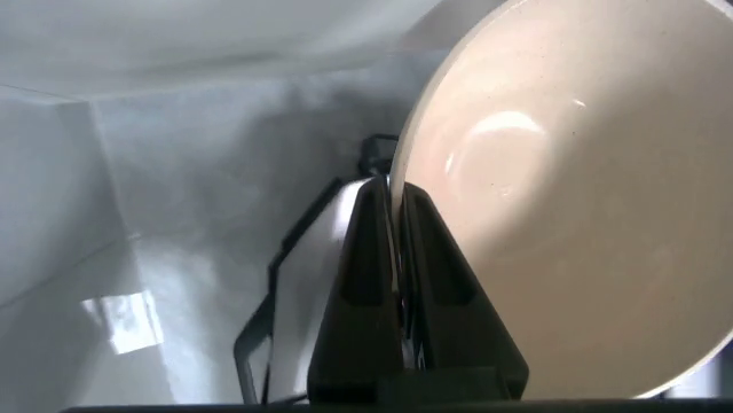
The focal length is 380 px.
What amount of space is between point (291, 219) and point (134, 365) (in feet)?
1.136

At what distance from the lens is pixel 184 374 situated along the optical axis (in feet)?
2.332

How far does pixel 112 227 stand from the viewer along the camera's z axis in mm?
597

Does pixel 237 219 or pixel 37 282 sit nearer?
pixel 37 282

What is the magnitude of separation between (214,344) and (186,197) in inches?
11.39

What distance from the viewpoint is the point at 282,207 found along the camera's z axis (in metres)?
0.692

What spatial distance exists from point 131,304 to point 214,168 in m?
0.266

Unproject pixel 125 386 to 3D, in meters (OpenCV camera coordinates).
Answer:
(-0.360, 0.258, 0.559)

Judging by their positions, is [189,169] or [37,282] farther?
[189,169]

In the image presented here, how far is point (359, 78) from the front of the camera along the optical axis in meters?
0.676

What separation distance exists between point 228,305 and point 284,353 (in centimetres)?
25.7

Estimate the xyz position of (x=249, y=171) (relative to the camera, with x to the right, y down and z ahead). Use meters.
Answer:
(-0.204, -0.078, 0.665)

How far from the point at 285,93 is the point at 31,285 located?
444mm

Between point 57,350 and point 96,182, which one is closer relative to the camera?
point 57,350

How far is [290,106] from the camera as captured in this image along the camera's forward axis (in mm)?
658

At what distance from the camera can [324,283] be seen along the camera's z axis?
0.481 metres

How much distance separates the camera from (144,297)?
0.662 meters

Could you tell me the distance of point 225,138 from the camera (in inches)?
25.39

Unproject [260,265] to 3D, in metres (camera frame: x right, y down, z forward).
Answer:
(-0.195, 0.095, 0.707)

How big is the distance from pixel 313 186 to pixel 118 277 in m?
0.351

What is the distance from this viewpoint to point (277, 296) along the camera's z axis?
488 millimetres
